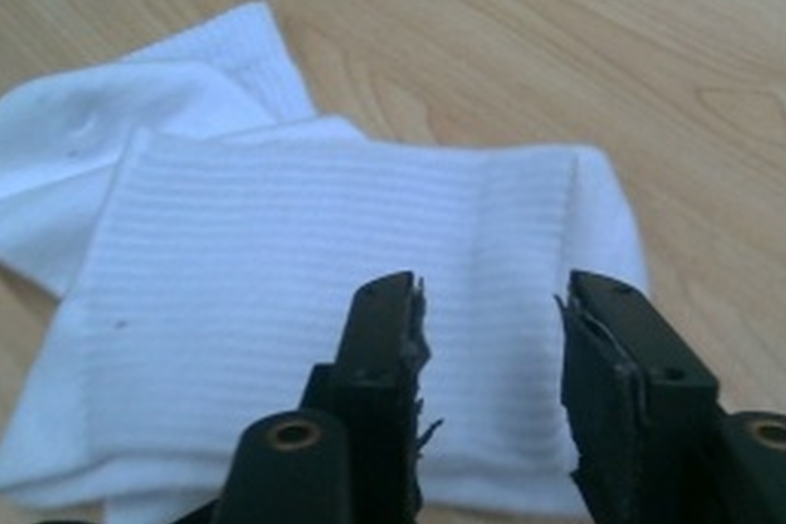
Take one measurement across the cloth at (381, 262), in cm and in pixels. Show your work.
Actual span ≈ 14.8 cm
Endpoints: (36, 281), (638, 248)
Apparent span = √((638 − 36)² + (281 − 248)²) = 603 px
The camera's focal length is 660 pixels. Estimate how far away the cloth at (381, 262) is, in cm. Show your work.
Distance from the camera = focal length × actual span / apparent span = 660 × 14.8 / 603 = 16.2 cm
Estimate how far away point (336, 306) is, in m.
0.145
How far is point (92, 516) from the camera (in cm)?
15.0
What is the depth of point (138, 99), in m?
0.179
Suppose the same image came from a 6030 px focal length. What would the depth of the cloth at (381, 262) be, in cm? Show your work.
Distance from the camera = focal length × actual span / apparent span = 6030 × 14.8 / 603 = 148.0 cm
